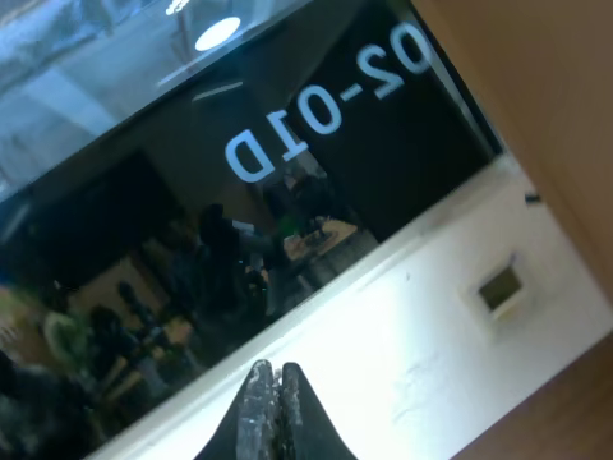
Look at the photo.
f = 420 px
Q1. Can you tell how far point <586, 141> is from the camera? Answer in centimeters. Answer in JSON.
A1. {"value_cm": 56.3}

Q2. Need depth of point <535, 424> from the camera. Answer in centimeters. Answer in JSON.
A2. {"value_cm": 74.9}

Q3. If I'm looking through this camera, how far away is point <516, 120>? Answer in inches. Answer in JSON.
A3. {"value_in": 25.9}

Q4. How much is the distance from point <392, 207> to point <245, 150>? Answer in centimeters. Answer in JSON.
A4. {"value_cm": 28.2}

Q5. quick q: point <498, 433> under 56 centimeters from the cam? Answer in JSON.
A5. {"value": false}

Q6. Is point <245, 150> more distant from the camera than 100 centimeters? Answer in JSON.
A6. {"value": false}

